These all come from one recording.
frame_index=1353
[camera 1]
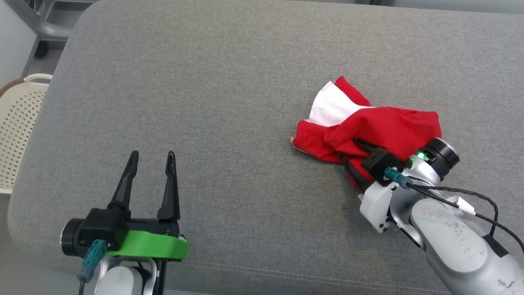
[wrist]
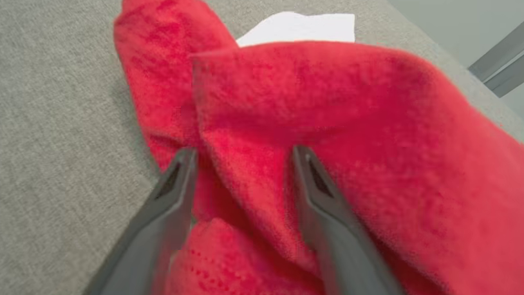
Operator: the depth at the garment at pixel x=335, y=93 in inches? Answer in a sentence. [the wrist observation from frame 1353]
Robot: I'd say 3.8 inches.
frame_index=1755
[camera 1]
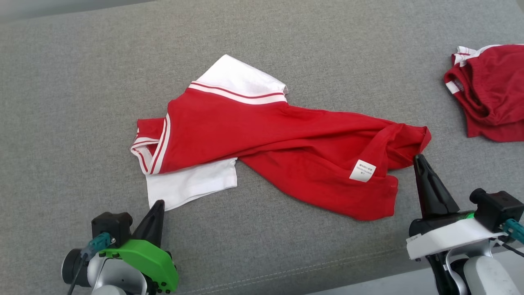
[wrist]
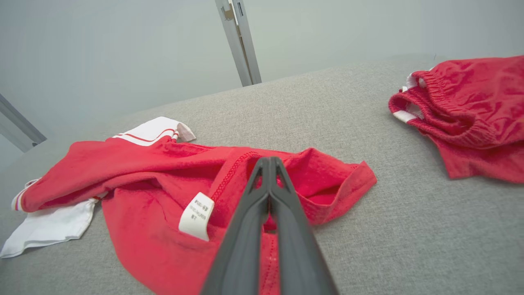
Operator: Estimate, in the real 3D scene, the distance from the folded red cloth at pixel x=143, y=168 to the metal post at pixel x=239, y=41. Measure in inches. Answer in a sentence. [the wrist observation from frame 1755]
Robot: I get 22.9 inches.
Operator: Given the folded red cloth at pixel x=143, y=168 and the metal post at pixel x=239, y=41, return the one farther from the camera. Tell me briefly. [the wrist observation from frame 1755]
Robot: Farther: the metal post
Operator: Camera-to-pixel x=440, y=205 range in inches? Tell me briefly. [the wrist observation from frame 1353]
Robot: Estimated at 3.0 inches.
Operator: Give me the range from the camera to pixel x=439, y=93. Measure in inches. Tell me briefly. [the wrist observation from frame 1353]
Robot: 3.2 inches or so.
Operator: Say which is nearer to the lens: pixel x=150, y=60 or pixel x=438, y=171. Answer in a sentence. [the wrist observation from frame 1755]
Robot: Pixel x=438, y=171 is in front.
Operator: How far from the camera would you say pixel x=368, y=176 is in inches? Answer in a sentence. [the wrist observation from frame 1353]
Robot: The camera is 3.6 inches from pixel x=368, y=176.
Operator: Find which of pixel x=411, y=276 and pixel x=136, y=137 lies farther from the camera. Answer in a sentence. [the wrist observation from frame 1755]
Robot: Pixel x=136, y=137 is deeper.
